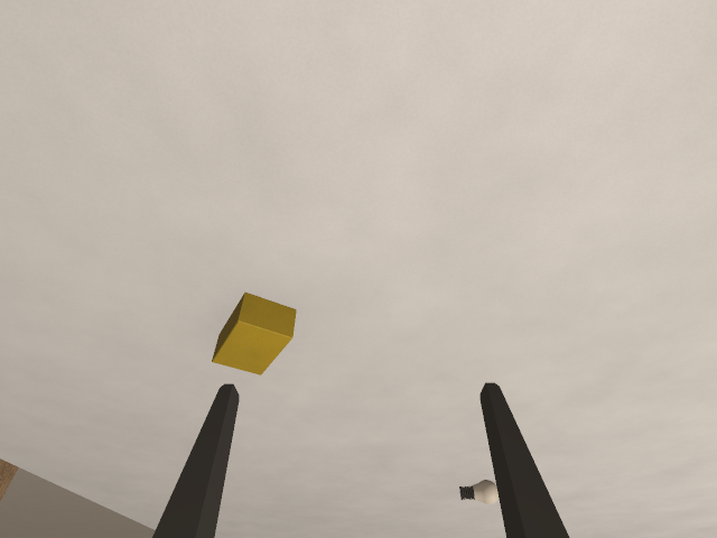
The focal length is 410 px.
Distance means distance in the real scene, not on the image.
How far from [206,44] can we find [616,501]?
55.6 cm

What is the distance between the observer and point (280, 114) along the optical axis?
0.128 meters

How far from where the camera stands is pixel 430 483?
0.399 meters

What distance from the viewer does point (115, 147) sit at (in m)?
0.136

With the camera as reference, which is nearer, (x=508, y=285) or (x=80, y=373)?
(x=508, y=285)

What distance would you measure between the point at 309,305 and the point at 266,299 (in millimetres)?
21

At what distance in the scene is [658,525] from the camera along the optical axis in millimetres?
523

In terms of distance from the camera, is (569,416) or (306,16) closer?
(306,16)

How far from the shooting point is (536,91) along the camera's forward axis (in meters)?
0.123

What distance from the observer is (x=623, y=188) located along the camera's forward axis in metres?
0.148

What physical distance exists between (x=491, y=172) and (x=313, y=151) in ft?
0.202

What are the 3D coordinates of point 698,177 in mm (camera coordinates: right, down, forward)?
(119, -32, 145)

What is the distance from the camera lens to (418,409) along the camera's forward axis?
0.919ft

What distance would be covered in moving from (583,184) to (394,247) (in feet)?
0.236

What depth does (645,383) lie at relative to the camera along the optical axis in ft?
0.832

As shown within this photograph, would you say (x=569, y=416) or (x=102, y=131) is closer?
(x=102, y=131)

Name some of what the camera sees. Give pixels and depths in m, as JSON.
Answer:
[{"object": "bulb", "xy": [481, 492], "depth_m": 0.378}, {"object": "block", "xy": [254, 334], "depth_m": 0.186}]

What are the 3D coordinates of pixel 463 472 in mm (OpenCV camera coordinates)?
(95, 185, 375)
